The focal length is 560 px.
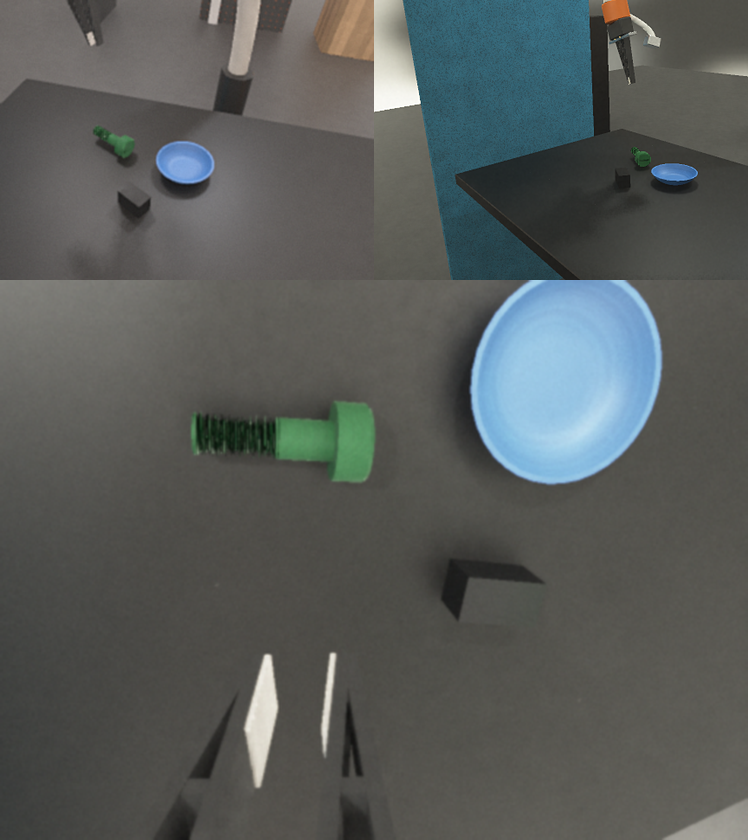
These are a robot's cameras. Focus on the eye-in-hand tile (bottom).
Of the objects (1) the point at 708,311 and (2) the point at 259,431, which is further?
(1) the point at 708,311

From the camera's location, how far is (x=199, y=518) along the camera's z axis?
292 mm

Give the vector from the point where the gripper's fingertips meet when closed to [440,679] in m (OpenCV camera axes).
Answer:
(0.054, 0.055, 0.262)

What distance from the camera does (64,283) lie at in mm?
246

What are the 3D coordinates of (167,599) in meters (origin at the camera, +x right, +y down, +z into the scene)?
(-0.111, 0.021, 0.303)

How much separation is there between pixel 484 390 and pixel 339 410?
80 mm

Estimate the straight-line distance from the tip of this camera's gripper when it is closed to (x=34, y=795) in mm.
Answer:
317

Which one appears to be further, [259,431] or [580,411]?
[580,411]

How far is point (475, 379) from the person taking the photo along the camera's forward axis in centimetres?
27.5

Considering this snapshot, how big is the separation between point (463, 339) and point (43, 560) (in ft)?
0.792

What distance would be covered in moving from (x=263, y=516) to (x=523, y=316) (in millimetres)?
168

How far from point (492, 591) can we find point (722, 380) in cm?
18.5

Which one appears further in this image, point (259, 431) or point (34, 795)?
point (34, 795)

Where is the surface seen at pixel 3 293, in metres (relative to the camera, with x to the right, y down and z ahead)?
(-0.159, -0.115, 0.242)

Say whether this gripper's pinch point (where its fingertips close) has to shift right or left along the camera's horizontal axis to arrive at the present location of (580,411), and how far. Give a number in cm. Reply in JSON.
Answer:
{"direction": "right", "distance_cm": 12.7}

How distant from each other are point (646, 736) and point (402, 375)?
31.8 centimetres

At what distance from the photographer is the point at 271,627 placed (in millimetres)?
322

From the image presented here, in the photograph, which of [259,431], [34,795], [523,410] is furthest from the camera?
[34,795]

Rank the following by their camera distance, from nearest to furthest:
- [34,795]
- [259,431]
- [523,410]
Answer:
[259,431], [523,410], [34,795]

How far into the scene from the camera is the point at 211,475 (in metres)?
0.286

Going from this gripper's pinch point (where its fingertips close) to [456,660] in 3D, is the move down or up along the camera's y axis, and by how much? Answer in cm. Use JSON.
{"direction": "down", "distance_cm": 4.4}

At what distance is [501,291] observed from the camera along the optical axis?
0.937 ft

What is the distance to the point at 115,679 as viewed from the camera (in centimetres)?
31.3

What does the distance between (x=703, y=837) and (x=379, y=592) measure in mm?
1580

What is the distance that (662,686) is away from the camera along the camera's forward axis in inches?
15.78

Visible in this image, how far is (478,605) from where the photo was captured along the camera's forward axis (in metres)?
0.310

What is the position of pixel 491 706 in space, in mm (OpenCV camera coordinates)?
(78, 98, 375)
